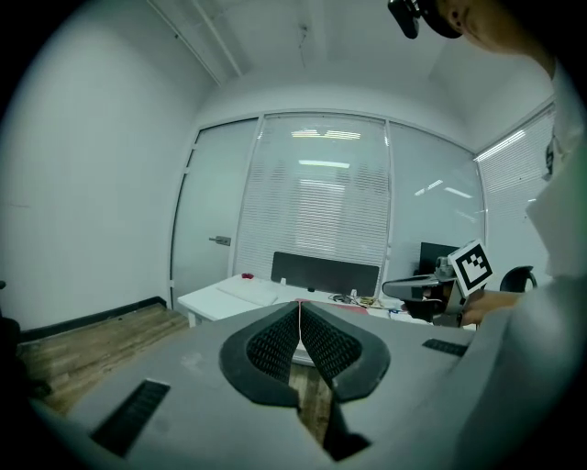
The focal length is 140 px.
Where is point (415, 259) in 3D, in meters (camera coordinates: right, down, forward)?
(0.937, 0.194, 0.869)

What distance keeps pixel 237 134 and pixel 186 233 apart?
45.92 inches

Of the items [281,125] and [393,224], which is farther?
[281,125]

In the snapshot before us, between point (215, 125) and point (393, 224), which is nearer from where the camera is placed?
point (393, 224)

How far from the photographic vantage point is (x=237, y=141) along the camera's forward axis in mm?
1193

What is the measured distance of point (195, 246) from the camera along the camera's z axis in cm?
121.1

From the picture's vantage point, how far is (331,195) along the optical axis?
1020 mm

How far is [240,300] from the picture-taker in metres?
0.665

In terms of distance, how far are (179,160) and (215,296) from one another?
171.4 centimetres

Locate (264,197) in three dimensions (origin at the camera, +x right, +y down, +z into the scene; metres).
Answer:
(-0.253, -0.302, 1.108)

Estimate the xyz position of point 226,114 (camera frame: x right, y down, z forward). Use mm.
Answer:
(-816, -1419, 1228)

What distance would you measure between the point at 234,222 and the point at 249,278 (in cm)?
47.9

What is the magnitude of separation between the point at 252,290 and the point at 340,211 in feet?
2.658

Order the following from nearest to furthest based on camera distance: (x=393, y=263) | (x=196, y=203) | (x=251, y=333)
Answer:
1. (x=251, y=333)
2. (x=393, y=263)
3. (x=196, y=203)

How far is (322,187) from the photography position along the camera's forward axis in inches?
40.74

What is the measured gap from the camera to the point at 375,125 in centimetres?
97.8

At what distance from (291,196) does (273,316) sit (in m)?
1.049

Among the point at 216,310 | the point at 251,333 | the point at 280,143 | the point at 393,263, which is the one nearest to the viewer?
the point at 251,333

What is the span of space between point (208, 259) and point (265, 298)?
2.713ft

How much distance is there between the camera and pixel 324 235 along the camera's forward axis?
1014 mm

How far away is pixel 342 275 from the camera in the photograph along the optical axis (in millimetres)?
930

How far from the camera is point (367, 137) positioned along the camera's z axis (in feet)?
3.245

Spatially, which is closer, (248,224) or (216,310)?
(216,310)
